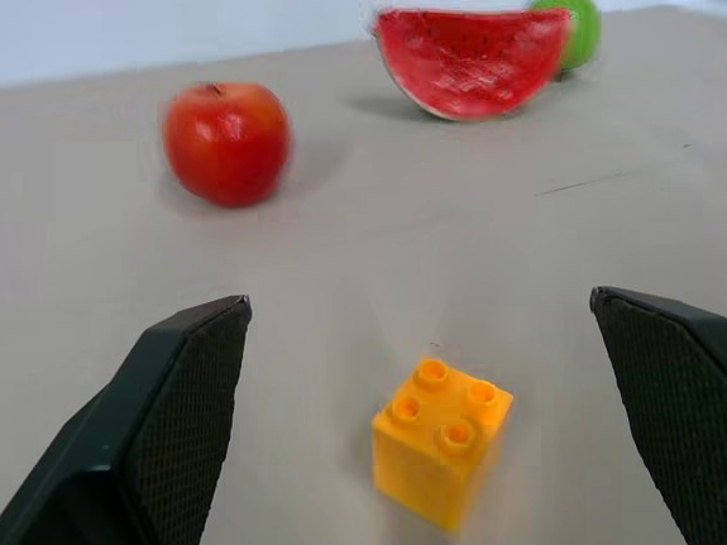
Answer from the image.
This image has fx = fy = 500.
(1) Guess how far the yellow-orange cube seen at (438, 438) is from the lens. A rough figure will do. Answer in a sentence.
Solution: The camera is 13 cm from the yellow-orange cube seen at (438, 438).
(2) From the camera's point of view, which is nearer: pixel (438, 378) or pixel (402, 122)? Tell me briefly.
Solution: Pixel (438, 378), I think.
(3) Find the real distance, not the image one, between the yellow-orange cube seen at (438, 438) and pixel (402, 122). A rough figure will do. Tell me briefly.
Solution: approx 31 cm
